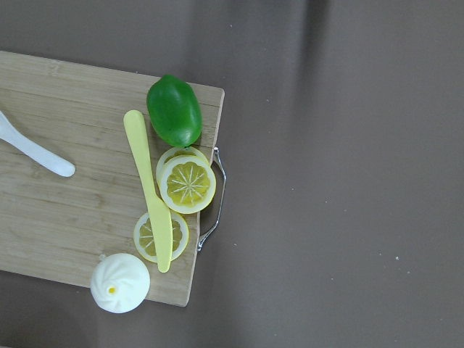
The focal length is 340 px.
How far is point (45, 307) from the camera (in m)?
0.38
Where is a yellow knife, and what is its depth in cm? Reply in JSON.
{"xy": [134, 121], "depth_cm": 35.5}
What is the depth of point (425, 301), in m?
0.37
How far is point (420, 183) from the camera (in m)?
0.37
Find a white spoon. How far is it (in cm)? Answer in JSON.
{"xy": [40, 155], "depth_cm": 35.4}
